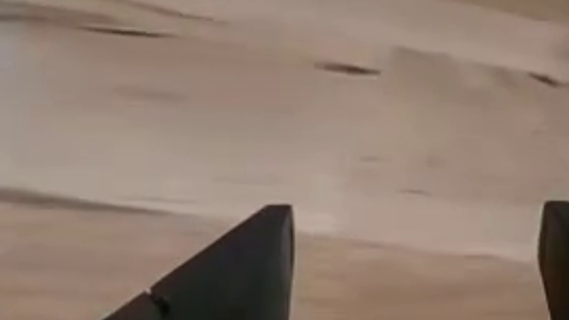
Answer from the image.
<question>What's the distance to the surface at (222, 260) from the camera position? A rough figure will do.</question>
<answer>Its depth is about 0.09 m.</answer>
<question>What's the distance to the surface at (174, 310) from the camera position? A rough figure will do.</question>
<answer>Its depth is about 0.07 m.</answer>
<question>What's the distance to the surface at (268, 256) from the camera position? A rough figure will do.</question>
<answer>Its depth is about 0.09 m.</answer>
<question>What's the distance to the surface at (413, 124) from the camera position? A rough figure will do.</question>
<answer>Its depth is about 0.14 m.</answer>
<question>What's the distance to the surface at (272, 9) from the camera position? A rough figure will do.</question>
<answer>Its depth is about 0.12 m.</answer>
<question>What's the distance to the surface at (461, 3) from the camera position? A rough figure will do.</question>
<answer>Its depth is about 0.12 m.</answer>
